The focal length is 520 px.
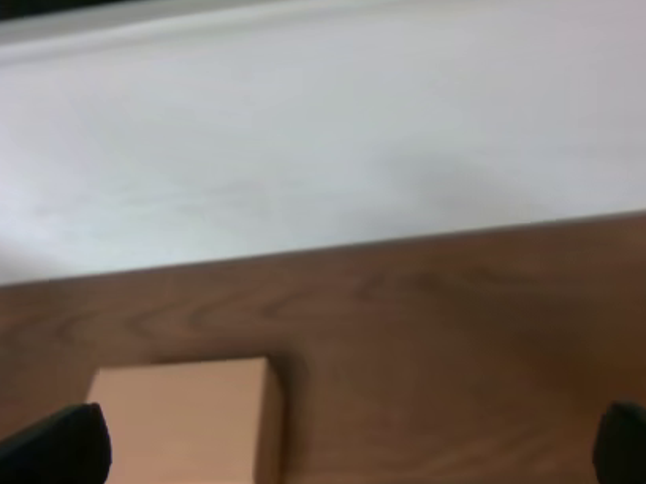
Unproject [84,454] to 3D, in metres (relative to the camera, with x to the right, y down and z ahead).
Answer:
(-0.041, 0.037, 0.090)

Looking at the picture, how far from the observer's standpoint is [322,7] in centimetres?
52.1

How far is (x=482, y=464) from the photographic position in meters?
0.546

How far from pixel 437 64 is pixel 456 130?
0.312 ft

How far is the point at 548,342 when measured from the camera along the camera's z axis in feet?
2.052

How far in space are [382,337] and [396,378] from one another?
6.2 centimetres

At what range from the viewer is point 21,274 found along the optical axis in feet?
2.762

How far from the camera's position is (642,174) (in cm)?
68.1

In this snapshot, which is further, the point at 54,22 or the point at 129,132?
the point at 129,132

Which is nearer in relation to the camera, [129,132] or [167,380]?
[167,380]

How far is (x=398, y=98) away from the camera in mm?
598

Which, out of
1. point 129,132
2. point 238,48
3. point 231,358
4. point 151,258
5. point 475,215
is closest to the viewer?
point 238,48

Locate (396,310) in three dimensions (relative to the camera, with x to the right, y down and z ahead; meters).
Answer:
(0.102, 0.094, 0.697)

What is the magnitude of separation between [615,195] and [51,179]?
30.38 inches

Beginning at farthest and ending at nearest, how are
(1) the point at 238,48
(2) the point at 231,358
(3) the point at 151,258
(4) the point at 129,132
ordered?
(3) the point at 151,258 > (2) the point at 231,358 > (4) the point at 129,132 > (1) the point at 238,48

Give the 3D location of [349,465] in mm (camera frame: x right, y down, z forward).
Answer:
(30, 252, 571)

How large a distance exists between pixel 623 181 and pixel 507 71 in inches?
10.29

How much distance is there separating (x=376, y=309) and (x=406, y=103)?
276 millimetres

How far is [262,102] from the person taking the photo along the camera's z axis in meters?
0.601

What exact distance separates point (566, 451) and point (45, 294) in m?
0.774

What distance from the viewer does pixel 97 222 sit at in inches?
29.54

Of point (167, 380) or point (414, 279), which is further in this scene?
point (414, 279)

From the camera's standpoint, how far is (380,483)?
552 mm
